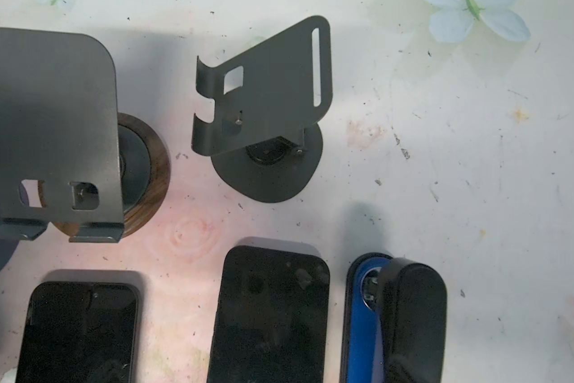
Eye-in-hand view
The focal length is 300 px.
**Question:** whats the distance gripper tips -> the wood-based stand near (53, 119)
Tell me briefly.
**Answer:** Around 6.0 inches, I'd say.

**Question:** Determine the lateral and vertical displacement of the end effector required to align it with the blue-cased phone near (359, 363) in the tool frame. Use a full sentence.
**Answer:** It's 2.8 inches right and 3.3 inches down in the gripper's frame.

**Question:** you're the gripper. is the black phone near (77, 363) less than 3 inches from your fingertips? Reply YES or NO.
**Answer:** NO

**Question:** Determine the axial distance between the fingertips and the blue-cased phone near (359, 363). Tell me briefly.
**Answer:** 2.6 inches forward.

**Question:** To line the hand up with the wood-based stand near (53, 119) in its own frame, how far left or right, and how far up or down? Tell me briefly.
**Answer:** Move 4.0 inches left and 2.0 inches up.

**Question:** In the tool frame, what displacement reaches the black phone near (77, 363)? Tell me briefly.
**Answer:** Shift 4.2 inches left, 3.3 inches down and 2.6 inches forward.

